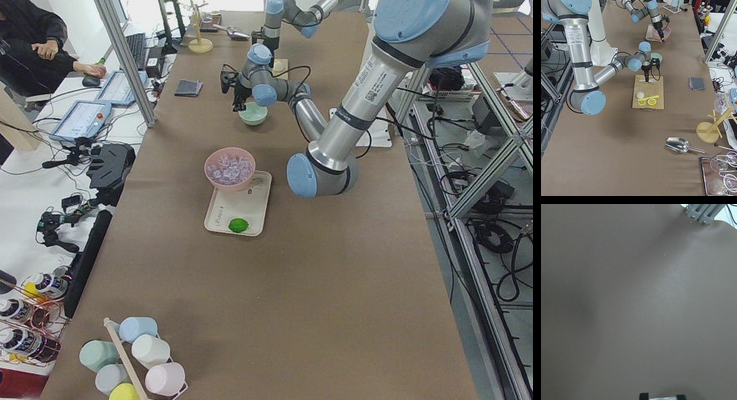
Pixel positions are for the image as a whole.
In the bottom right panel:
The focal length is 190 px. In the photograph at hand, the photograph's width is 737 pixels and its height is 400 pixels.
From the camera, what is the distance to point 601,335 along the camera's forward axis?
0.323 m

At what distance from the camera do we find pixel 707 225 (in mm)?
473

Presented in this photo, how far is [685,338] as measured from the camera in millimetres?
362

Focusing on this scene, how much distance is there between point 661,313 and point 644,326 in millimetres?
45

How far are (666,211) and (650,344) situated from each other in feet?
1.038

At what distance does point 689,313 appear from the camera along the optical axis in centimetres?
38.2

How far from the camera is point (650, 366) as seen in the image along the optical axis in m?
0.328

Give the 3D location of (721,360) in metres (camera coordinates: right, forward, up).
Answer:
(0.164, 0.369, -0.116)

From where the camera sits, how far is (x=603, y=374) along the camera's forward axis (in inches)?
11.99

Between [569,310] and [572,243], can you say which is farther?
[572,243]

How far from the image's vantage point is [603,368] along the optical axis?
0.307 metres

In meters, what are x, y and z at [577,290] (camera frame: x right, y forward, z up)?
(-0.106, 0.336, 0.020)

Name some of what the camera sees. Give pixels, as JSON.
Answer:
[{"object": "small clear ice cube", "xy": [662, 399]}]

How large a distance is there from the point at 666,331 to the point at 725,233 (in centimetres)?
31.9

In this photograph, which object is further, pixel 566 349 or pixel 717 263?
pixel 717 263

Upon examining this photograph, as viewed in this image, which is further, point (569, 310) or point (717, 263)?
point (717, 263)

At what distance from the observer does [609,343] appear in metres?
0.322

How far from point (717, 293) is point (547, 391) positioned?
36.9cm
